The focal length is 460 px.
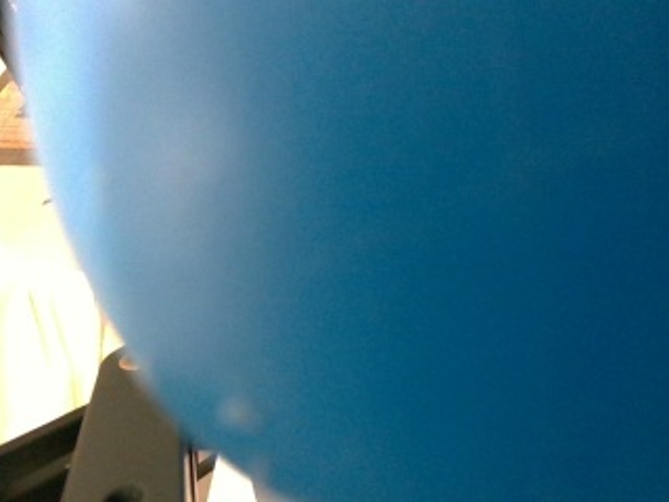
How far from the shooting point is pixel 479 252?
0.047m

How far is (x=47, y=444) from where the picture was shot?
0.070 metres

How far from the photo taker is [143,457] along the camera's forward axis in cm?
6.2

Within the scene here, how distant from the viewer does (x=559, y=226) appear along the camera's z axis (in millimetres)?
45

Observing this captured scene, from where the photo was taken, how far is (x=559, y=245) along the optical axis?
0.046 meters
